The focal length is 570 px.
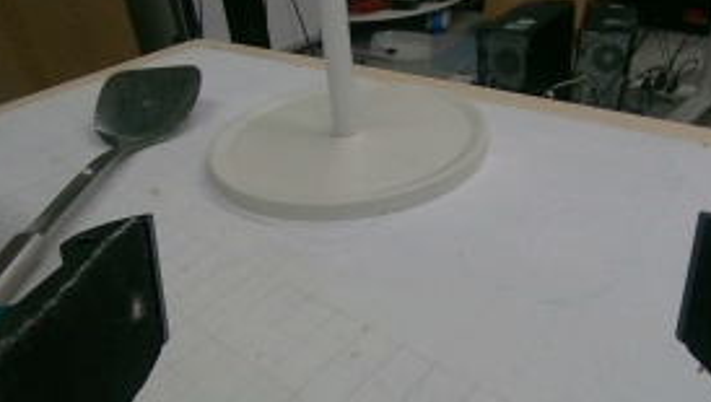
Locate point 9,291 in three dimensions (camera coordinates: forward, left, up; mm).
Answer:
(306, 188, -49)

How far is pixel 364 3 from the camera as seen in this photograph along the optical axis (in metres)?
2.97

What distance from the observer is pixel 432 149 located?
385mm

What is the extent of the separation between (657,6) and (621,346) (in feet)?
9.20

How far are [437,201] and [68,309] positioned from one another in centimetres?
29.5

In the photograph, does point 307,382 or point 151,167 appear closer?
point 307,382

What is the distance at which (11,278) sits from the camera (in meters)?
0.31

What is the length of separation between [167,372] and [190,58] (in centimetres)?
52.7

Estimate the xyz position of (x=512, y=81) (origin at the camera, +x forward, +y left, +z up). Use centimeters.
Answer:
(169.8, -47.1, 35.8)

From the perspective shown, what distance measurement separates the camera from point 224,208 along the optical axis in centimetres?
36.8

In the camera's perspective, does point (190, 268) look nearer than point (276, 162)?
Yes

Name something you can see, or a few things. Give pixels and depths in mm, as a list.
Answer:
- spatula (141,99): 501 mm

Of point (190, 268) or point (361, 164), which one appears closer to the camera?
point (190, 268)

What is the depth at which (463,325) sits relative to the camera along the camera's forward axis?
0.836 feet

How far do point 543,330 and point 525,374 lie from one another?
2.8 centimetres

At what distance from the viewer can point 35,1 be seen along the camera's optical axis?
5.684 feet

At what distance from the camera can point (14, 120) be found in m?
0.56

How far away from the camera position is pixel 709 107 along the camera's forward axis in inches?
73.32
